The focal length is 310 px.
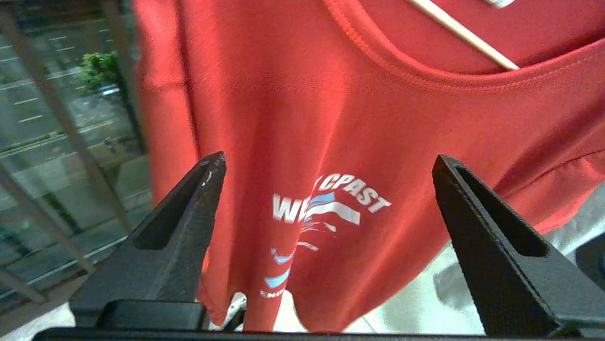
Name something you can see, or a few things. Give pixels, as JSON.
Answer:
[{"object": "garment", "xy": [331, 118]}]

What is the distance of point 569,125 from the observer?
0.259 metres

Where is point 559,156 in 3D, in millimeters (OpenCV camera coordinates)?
(230, -13, 274)

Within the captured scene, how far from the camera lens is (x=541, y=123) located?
0.852 feet

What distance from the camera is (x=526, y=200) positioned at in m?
0.313

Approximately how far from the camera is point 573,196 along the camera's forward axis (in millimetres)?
293

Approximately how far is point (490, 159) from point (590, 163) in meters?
0.084

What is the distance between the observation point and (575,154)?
27.5cm

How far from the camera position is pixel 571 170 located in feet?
0.931

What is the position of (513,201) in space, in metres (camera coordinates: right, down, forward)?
(0.214, 0.031, 0.311)

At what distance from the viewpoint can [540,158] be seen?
0.284 meters

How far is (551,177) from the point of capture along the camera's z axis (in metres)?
0.294
